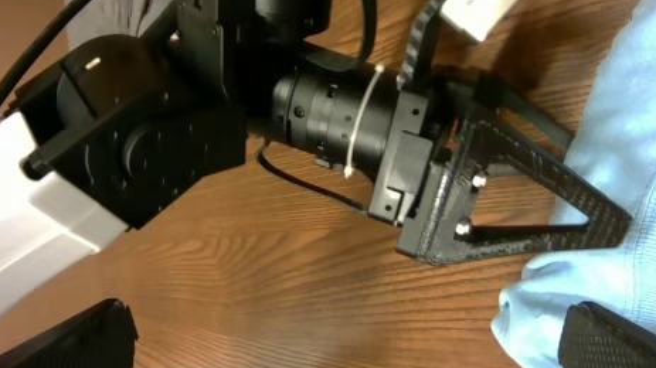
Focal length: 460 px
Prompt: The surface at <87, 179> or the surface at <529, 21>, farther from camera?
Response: The surface at <529, 21>, it's more distant.

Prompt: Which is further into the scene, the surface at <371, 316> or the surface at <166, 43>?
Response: The more distant is the surface at <371, 316>.

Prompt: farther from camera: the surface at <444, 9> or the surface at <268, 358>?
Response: Probably the surface at <268, 358>.

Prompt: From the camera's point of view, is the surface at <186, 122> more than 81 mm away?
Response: Yes.

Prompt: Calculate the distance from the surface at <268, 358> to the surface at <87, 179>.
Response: roughly 400 mm

